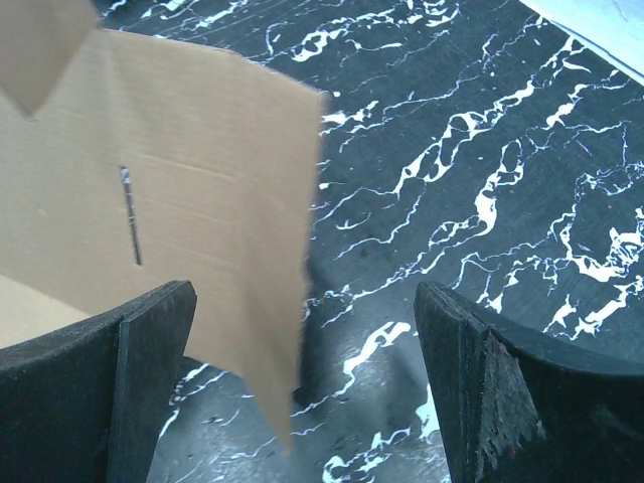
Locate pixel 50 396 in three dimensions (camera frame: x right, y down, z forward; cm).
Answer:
(-5.2, 2.9, 7.5)

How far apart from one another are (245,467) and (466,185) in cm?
24.6

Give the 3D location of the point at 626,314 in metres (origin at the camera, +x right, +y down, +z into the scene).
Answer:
(0.197, 0.045, 0.254)

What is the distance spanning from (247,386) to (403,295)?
12.0 centimetres

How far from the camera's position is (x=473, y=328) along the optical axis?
0.100 m

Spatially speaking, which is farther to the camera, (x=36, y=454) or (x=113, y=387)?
(x=113, y=387)

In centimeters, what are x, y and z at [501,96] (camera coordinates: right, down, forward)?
(14.8, -12.3, 32.5)

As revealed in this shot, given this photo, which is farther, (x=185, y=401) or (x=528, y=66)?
(x=528, y=66)

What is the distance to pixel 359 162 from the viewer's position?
1.028 ft

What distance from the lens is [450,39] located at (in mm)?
352

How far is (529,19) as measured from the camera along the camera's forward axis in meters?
0.352

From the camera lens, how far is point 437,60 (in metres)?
0.345

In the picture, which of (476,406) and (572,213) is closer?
(476,406)

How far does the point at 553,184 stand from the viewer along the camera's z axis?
0.292m

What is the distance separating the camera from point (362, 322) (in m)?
0.268

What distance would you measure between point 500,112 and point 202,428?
32.3 cm

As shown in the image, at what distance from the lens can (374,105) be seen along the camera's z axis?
333mm

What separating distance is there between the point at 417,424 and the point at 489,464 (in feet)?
0.535

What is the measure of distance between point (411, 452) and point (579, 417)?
0.659 feet

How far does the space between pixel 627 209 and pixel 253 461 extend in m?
0.307

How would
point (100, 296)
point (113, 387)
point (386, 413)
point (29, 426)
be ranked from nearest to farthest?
point (29, 426), point (113, 387), point (386, 413), point (100, 296)

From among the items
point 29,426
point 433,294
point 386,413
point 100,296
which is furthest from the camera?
point 100,296

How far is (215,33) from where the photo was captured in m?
0.381
